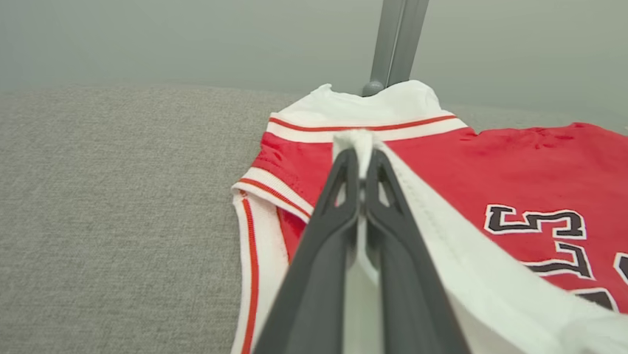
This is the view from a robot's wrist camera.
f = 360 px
Tell me whether pixel (7, 251) is closer to the camera than pixel (164, 98). Answer in JSON.
Answer:
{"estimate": true}
So how far away from us is pixel (178, 315) in this picture? Use cm. Answer in JSON.
Answer:
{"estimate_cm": 16.9}
dist pixel (71, 100) to pixel (178, 315)? Use cm. Answer in JSON.
Answer:
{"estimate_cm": 23.5}
How far from pixel (165, 217) is pixel (127, 114)? Use cm. Answer in JSON.
Answer:
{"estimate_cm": 12.6}
